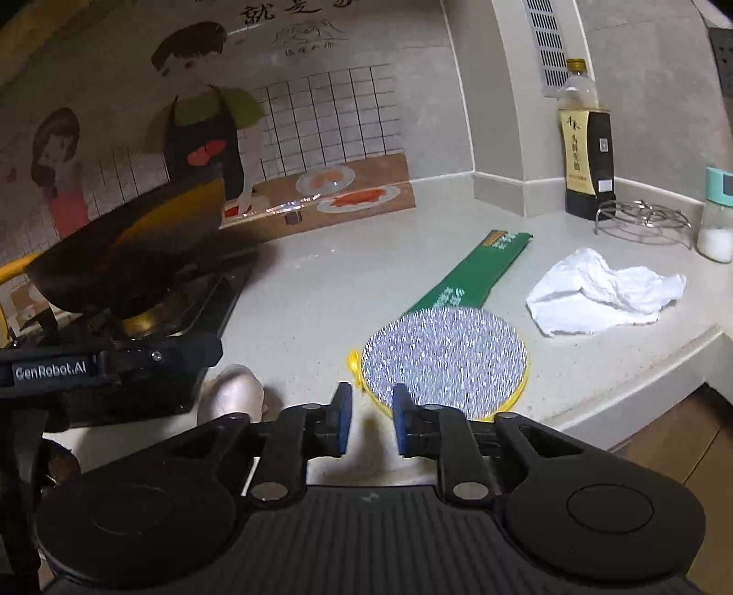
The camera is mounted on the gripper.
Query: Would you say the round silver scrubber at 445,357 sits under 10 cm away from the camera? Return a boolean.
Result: false
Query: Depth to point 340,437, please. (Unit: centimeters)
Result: 9.3 cm
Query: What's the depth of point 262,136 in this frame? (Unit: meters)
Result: 0.592 m
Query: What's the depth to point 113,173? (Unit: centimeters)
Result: 55.2 cm
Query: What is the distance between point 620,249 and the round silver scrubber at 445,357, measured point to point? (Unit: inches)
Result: 13.2 in
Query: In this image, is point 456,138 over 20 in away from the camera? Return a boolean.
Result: true
